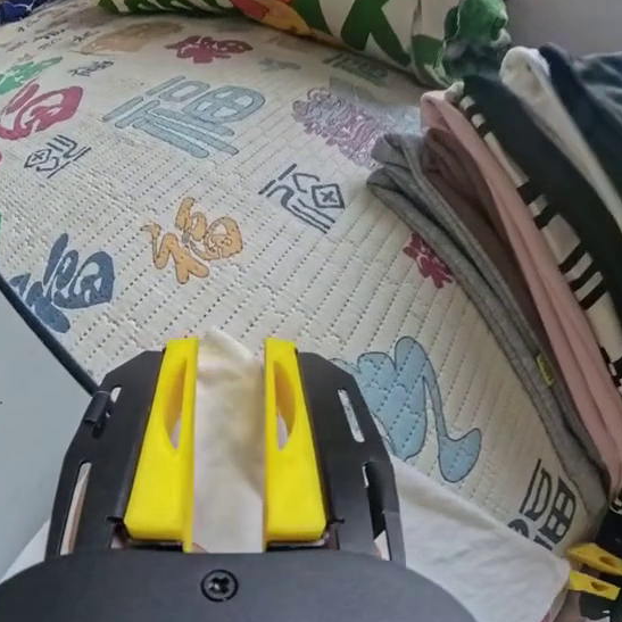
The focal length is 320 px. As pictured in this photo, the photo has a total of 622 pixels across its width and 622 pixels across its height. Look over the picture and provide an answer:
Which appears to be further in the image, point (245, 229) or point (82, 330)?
point (245, 229)

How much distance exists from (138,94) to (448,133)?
39.5cm

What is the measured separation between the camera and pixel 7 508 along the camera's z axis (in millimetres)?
120

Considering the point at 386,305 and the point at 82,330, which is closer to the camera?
the point at 82,330

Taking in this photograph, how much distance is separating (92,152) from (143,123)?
7.6 cm

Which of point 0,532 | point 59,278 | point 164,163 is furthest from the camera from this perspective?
point 164,163

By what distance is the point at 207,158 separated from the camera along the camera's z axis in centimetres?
30.4

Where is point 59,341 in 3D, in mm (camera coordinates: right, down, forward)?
(-186, 21, 187)

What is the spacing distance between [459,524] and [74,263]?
1.259ft

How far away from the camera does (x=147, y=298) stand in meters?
0.222

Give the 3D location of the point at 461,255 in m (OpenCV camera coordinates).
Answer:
(0.147, -0.054, 0.299)

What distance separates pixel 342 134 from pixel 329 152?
5.0 cm

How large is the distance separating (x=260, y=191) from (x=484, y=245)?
218 mm

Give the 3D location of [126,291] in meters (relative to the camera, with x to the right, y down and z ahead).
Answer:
(-0.142, -0.017, 0.220)

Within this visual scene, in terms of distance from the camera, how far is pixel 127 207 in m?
0.255

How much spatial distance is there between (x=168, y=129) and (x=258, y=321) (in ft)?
0.879

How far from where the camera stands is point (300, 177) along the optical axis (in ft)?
1.038

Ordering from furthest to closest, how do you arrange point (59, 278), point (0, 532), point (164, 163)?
point (164, 163)
point (59, 278)
point (0, 532)

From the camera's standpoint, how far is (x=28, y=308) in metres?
0.190

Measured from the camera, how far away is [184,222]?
261 millimetres

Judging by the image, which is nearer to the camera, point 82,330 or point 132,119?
point 82,330

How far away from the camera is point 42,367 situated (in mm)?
169

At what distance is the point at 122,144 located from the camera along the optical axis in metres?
0.295
